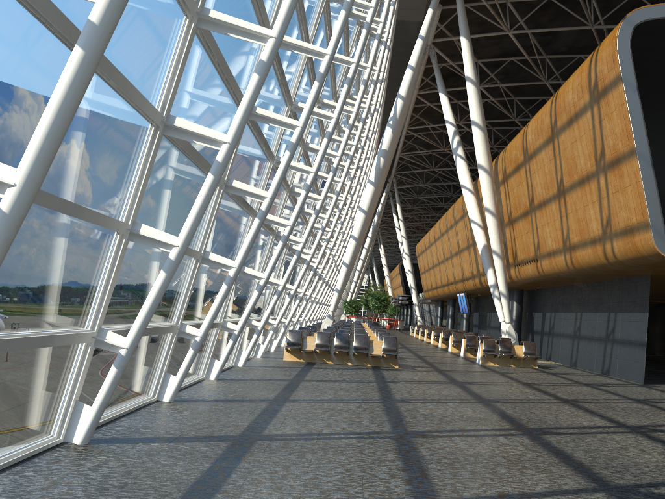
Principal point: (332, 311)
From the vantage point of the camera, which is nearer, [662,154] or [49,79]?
[49,79]

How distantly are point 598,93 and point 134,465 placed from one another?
13199 mm

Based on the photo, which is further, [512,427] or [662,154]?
[662,154]

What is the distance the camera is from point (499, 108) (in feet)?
133

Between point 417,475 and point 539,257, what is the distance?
1585 centimetres

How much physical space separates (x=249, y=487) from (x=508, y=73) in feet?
126

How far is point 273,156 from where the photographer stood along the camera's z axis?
10.9 meters

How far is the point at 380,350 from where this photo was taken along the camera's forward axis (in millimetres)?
16264

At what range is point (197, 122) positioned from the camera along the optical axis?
22.2 ft

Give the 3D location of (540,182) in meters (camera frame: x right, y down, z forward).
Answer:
(6.59, -4.08, 18.13)

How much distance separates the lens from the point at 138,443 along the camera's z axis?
5.87 metres

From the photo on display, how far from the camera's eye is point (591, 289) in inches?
776

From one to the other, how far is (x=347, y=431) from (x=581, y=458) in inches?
107

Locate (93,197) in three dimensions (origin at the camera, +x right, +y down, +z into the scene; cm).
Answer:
(-207, -99, 496)

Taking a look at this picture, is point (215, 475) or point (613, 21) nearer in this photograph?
point (215, 475)

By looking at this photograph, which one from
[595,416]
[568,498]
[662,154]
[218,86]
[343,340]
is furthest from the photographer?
[662,154]

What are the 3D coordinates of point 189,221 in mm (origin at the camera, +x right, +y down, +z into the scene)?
(-1400, -882, 5625)

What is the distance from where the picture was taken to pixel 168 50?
5.46m

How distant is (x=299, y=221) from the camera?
17.4 meters

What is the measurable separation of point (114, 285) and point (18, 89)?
2437mm

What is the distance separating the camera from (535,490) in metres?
5.09

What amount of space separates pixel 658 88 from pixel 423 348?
14.1m

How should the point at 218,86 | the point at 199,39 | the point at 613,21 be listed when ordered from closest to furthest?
1. the point at 199,39
2. the point at 218,86
3. the point at 613,21
